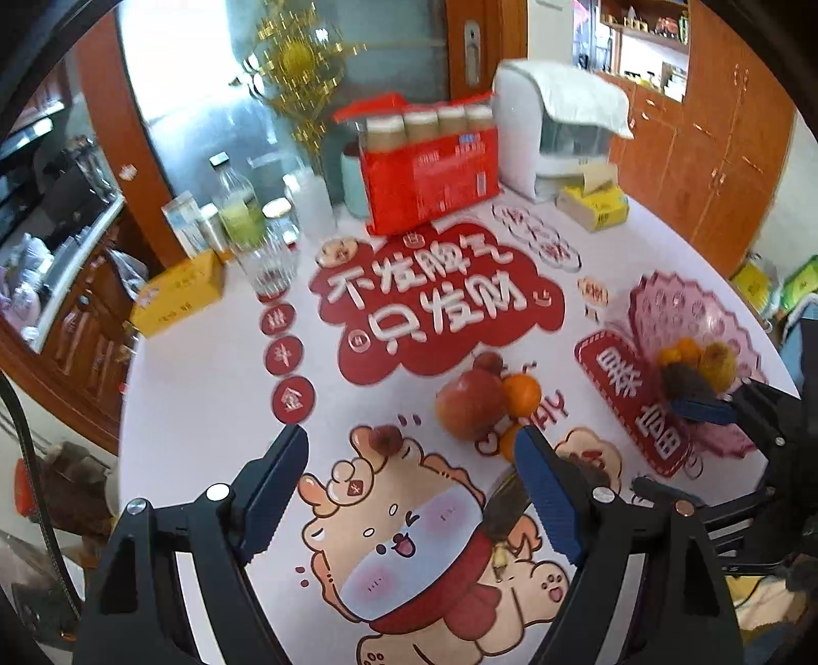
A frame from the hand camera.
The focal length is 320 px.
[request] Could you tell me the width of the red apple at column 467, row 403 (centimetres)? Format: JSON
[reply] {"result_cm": 6.8}
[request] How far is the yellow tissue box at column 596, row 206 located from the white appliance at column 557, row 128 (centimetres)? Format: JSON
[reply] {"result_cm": 16.3}
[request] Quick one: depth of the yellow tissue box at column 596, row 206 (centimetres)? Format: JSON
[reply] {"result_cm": 46.0}
